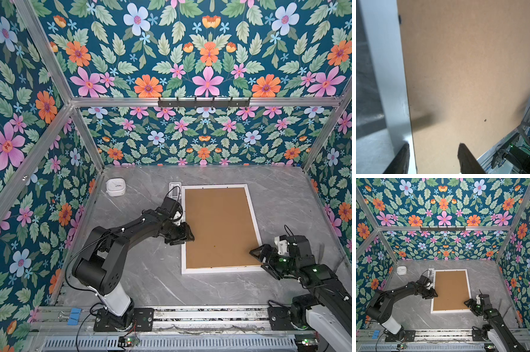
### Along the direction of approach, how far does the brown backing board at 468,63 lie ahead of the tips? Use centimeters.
That'd be 5.3 cm.

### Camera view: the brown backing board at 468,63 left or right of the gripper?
The brown backing board at 468,63? right.

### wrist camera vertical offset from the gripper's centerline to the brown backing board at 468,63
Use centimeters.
Approximately 6.4 cm up.

